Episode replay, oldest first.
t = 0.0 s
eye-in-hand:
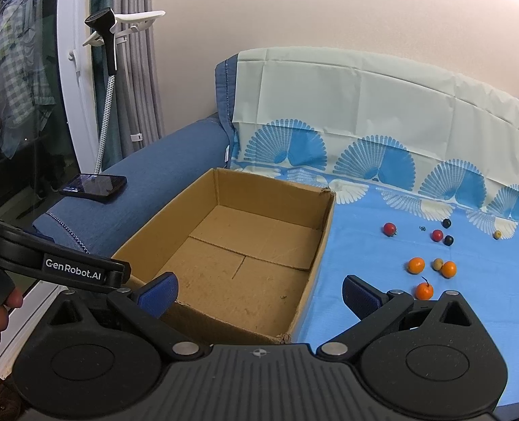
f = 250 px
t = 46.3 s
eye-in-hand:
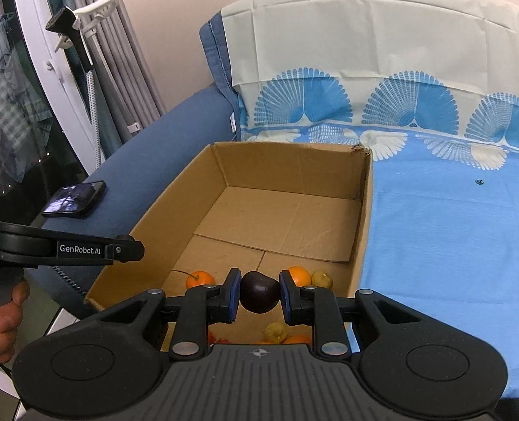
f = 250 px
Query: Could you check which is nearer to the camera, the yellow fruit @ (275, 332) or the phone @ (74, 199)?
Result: yellow fruit
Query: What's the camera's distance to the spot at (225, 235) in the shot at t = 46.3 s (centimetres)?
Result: 41.4
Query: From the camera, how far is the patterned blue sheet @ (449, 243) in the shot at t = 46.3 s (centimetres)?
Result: 32.0
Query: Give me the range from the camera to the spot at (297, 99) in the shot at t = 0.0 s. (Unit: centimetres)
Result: 72.5
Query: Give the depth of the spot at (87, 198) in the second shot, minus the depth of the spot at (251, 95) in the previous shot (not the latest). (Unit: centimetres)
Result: -42.6
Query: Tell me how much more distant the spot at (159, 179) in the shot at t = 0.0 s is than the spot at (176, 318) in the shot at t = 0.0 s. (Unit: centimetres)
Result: 22.9
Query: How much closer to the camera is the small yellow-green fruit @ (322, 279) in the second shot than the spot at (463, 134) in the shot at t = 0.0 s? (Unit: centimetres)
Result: 28.8
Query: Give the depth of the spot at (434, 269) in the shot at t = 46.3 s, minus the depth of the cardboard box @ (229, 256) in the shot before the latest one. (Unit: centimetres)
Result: -18.6
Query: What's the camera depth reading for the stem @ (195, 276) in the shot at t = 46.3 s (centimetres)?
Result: 32.1
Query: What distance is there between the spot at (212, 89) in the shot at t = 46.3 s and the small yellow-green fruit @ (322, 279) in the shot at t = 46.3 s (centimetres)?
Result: 64.0
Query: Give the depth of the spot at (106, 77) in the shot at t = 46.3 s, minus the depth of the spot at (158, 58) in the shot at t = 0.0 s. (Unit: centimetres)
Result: -32.9
